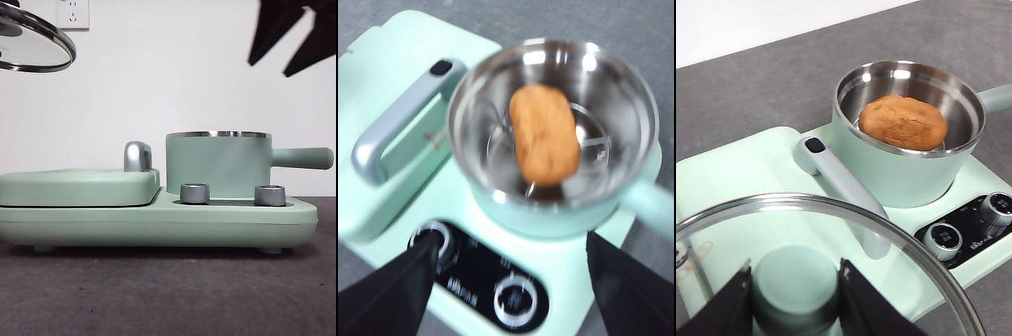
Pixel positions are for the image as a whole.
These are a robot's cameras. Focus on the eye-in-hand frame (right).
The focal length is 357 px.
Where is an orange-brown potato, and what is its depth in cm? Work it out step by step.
Location: (902, 124)
Edge pixels: (863, 108), (945, 135)
Size in the image = sqrt((945 - 863)^2 + (135 - 108)^2) = 86 px
Actual size: about 8.9 cm
Depth = focal length * actual size / size in the image = 357 * 8.9 / 86 = 36.9 cm
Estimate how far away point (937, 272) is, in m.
0.169
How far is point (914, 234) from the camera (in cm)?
37.4
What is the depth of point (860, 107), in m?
0.432
